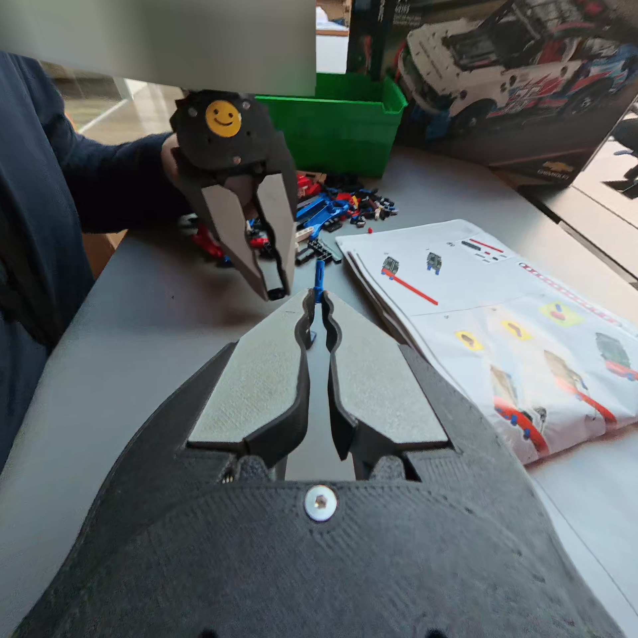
Question: depth of the surface at <592, 228>
I need it in centimetres.
Answer: 38 centimeters

Question: What distance separates the surface at <167, 245> from the surface at <388, 58>? I need it in centimetres.
Answer: 52 centimeters

Question: How far is the surface at <431, 33> from me, looking through this camera? I need it in centimetres.
Answer: 44 centimeters

Question: Which is closer to the camera if you compare the surface at <313, 402> and the surface at <167, 245>?
Answer: the surface at <313, 402>

Question: the surface at <583, 355> or the surface at <388, 58> nearer to camera
Answer: the surface at <583, 355>

Question: What's the camera's distance to the surface at <555, 209>? I need it in centimetres.
Answer: 41 centimeters

